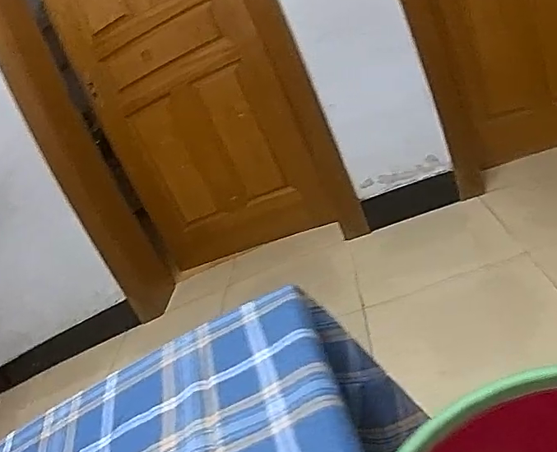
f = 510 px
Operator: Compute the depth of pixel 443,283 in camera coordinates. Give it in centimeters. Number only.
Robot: 134.9
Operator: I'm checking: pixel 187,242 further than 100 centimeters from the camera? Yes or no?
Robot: Yes.
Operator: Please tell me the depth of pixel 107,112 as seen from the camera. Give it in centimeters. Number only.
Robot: 204.9
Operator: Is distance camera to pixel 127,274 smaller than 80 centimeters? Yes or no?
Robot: No.
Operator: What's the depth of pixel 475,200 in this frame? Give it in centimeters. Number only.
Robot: 172.9
